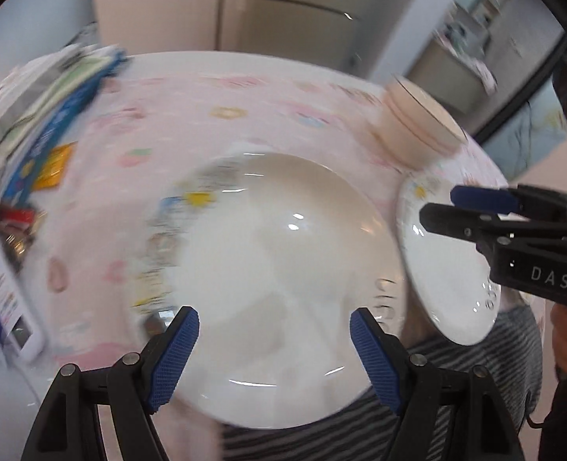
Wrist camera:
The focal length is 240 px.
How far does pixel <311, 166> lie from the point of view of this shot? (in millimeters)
197 mm.
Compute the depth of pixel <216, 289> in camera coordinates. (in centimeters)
Around 16.6 cm.
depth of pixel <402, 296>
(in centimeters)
Around 16.8 cm.
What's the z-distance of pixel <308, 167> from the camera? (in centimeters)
19.8 cm.
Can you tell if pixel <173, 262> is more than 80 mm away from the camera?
Yes
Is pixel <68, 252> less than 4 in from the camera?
No
